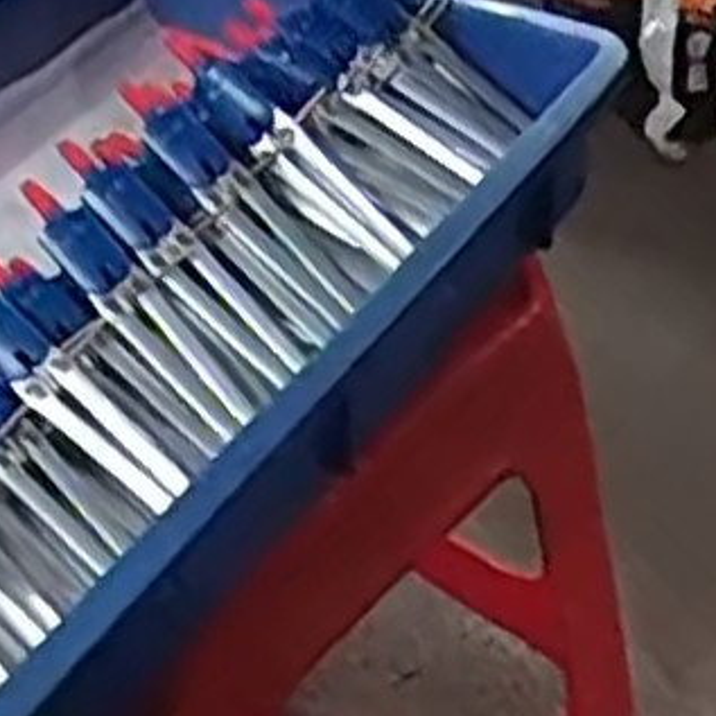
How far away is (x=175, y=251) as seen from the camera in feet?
1.97

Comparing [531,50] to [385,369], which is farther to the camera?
[531,50]

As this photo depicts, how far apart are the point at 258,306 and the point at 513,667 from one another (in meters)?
0.52

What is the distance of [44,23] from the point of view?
74.2cm

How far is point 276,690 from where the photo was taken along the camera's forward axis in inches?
24.56

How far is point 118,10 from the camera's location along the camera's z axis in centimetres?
77.9

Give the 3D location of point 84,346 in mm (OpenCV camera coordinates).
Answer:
(-99, -4, 578)

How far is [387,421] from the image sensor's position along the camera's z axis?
23.62 inches

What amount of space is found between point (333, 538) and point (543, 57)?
0.27 m

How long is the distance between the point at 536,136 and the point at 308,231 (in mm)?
102

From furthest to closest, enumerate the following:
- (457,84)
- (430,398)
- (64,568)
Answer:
1. (457,84)
2. (430,398)
3. (64,568)

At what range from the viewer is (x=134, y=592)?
0.47 meters

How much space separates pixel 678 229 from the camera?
1.41 meters

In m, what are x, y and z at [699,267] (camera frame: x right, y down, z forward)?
(0.311, -0.082, 1.423)

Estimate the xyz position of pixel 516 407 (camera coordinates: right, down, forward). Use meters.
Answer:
(0.068, 0.021, 0.675)

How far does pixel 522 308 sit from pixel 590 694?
0.840 feet

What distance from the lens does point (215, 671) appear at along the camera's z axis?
59.5 centimetres

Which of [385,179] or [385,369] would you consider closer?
[385,369]

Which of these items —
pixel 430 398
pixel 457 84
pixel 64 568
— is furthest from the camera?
pixel 457 84

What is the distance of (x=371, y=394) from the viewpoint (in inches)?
22.38

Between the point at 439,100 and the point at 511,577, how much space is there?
0.29 meters

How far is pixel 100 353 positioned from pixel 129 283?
1.13 inches

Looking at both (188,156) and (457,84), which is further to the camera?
(457,84)
